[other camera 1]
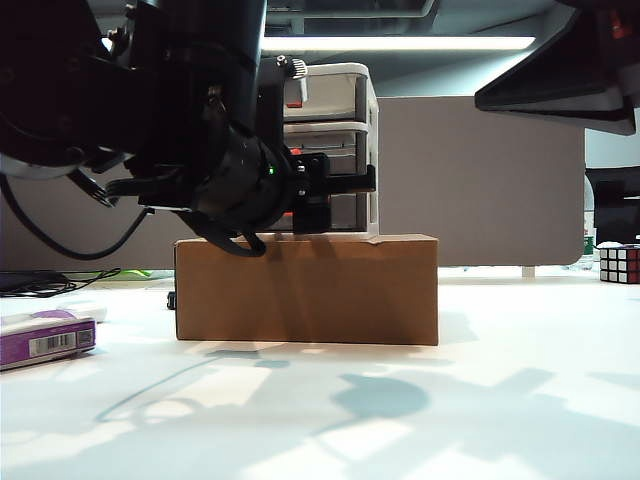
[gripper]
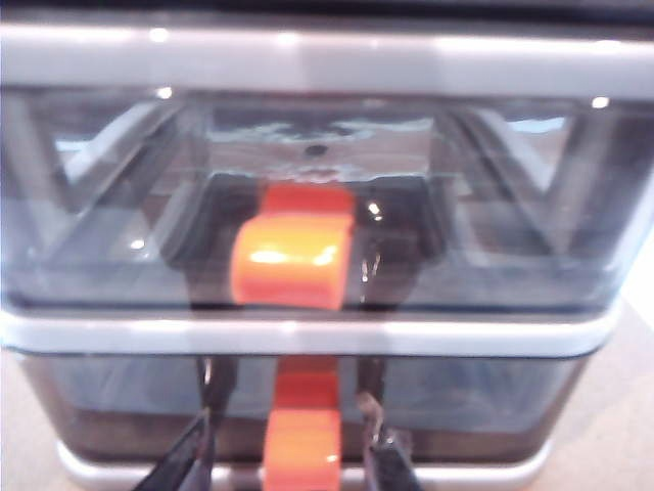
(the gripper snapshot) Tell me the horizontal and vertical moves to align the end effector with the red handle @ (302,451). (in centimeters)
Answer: 0.3 right and 0.2 down
